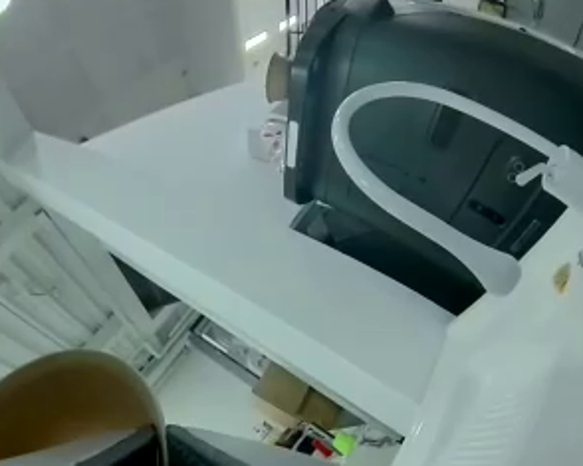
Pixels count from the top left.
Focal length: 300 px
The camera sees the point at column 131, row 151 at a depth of 98.2 in.
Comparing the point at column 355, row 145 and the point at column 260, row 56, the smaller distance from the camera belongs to the point at column 355, row 145.
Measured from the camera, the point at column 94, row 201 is 32.7 in away.
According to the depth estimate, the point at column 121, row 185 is 34.7 in from the camera.
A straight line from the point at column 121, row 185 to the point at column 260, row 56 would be 200.2 in long.
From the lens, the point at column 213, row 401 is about 124.5 in away.
